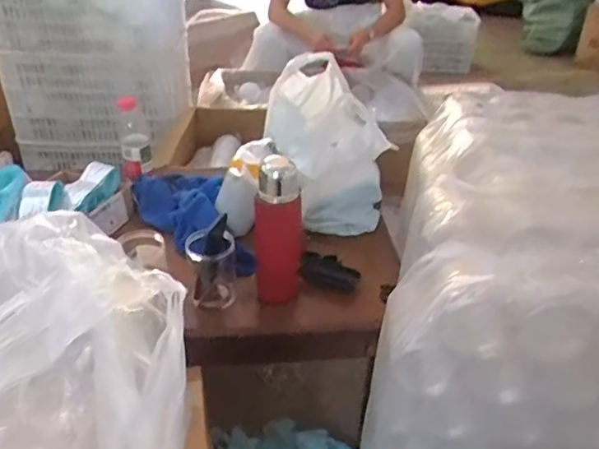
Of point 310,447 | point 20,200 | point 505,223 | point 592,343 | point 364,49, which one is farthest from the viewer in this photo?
point 364,49

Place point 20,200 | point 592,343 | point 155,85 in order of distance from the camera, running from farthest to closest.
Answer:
point 155,85 > point 20,200 > point 592,343

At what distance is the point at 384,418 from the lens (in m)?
0.725

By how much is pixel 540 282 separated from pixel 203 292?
596mm

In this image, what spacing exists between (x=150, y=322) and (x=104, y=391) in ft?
0.259

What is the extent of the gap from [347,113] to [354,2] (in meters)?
1.232

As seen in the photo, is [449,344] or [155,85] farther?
[155,85]

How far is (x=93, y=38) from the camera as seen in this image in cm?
169.7

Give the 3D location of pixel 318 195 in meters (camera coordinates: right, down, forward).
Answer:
(0.037, -0.059, 1.139)

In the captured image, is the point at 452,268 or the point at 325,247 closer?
the point at 452,268

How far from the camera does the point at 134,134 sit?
4.110 ft

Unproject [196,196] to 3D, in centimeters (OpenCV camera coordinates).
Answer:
(-20.9, -5.6, 115.0)

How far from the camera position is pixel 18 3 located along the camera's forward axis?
160.6cm

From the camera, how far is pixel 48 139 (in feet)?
5.931

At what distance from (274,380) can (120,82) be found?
104.6 centimetres

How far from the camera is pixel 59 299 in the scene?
0.495 meters

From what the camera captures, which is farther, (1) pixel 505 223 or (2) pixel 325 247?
(2) pixel 325 247

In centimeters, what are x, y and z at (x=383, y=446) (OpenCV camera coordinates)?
(11.0, 29.4, 75.1)

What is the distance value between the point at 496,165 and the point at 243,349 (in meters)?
0.508

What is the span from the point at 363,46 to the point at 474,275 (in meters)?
1.593

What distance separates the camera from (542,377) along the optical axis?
66.3cm

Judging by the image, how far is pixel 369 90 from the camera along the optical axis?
203.4 centimetres

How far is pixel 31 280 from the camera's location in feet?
1.662
